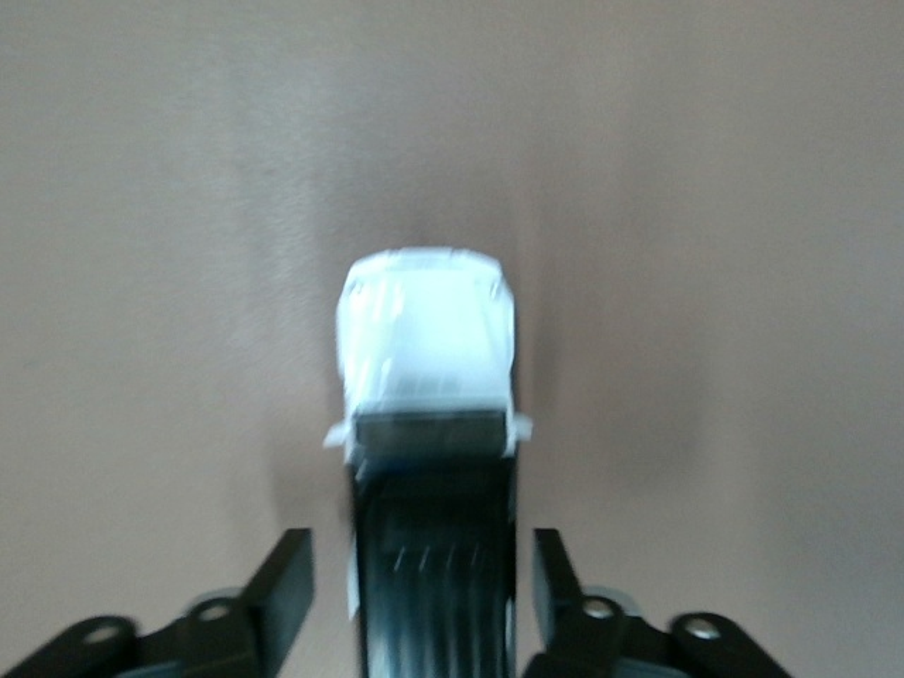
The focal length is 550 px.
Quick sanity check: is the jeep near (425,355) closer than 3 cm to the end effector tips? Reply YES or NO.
NO
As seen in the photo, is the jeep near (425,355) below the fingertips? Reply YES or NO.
NO
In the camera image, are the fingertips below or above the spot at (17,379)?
below
